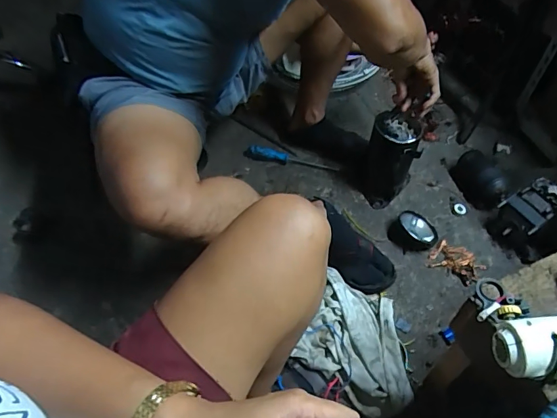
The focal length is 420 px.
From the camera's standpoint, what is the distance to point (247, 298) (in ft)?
1.464

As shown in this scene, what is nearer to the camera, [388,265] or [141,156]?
[141,156]

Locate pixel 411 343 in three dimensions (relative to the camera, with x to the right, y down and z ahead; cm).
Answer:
(27.7, 28.0, 85.7)

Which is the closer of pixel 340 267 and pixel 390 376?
pixel 390 376

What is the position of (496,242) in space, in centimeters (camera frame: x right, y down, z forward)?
(54.8, 8.3, 101.4)

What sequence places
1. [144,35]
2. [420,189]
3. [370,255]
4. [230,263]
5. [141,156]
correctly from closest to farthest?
[230,263], [141,156], [144,35], [370,255], [420,189]

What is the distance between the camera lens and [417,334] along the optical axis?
0.871 metres

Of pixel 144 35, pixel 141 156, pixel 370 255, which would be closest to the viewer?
pixel 141 156

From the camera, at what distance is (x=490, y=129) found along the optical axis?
1.246 meters

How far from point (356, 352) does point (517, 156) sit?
0.846m

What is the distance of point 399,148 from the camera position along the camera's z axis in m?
0.942

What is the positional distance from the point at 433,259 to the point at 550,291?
41.4 cm

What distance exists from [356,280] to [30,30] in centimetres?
131.8

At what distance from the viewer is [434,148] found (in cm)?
123.4

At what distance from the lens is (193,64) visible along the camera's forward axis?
79.0 centimetres

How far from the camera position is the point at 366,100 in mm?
1366

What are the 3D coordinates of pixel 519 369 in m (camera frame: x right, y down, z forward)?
(0.278, 0.185, 0.464)

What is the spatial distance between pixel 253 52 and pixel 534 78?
2.622ft

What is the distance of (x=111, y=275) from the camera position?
0.929 metres

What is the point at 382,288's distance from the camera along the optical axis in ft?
2.998

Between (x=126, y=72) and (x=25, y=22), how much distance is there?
36.00 inches

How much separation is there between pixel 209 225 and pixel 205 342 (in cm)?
26.9

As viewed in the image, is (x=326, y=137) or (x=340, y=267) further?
(x=326, y=137)
